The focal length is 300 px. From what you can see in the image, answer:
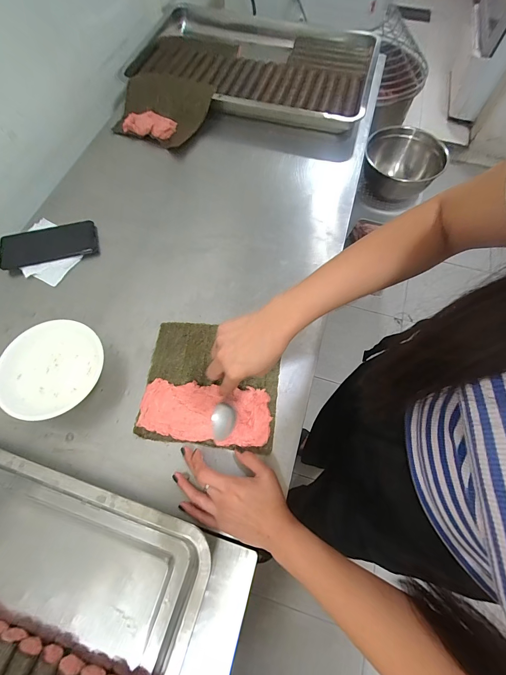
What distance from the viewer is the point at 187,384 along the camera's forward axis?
446 millimetres

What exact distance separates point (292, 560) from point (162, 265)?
1.556 ft

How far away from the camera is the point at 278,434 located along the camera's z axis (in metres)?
0.427

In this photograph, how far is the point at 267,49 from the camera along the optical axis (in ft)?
2.808

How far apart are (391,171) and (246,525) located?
1.266 meters

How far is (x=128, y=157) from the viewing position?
0.639 m

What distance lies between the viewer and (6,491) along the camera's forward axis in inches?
15.54

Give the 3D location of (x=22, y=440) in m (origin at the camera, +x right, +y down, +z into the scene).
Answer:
(-0.330, 0.147, 0.425)

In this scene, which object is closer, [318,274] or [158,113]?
[318,274]

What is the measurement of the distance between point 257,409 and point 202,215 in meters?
0.398

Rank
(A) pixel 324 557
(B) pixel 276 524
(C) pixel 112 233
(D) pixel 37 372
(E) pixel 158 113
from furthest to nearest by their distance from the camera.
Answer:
(E) pixel 158 113 → (C) pixel 112 233 → (D) pixel 37 372 → (B) pixel 276 524 → (A) pixel 324 557

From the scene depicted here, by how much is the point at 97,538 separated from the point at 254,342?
0.314 meters

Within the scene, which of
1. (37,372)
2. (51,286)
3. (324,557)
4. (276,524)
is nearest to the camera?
(324,557)

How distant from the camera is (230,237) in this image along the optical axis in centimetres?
57.5

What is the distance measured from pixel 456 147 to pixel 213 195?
1890 mm

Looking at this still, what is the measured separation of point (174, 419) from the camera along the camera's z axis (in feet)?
1.397

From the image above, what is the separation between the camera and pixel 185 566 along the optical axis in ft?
1.181

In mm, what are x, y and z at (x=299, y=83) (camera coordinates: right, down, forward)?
(116, -628, 734)

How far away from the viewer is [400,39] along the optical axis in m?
1.114

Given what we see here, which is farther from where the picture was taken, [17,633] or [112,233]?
[112,233]

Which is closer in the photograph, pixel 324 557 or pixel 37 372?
pixel 324 557

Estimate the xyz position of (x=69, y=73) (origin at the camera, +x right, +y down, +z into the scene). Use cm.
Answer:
(-39.9, -57.2, 64.2)

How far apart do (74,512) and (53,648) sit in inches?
5.13
